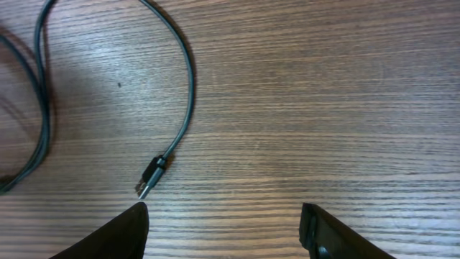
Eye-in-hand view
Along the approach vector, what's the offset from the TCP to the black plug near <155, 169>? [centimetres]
7.0 cm
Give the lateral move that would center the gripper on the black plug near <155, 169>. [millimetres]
left 53 mm
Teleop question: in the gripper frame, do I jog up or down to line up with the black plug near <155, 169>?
down
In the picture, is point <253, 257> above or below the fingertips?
below
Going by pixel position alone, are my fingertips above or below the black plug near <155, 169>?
below
